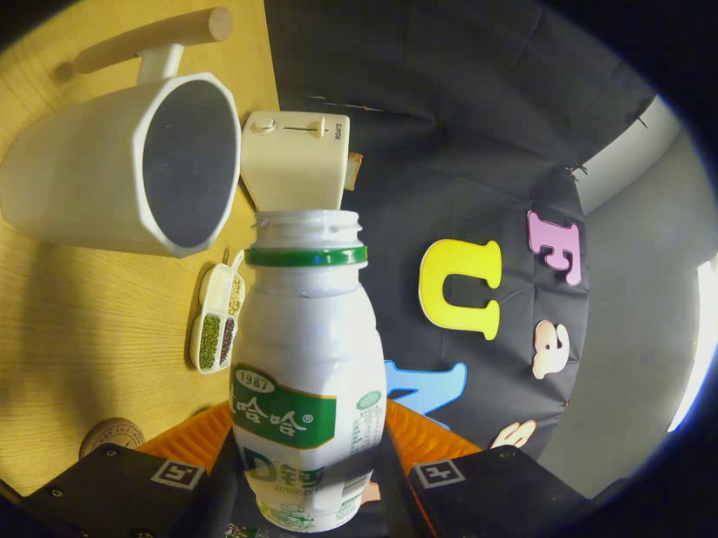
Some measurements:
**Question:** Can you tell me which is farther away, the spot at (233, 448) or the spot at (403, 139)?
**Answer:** The spot at (403, 139)

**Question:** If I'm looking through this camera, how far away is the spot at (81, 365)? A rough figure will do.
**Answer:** 12 cm

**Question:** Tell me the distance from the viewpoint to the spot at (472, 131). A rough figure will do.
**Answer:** 105 cm

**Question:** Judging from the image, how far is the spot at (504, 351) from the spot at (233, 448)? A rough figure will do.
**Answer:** 99 cm

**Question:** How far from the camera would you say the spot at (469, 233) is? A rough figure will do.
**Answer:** 94 cm

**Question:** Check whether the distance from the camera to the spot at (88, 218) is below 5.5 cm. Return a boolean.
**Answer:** False

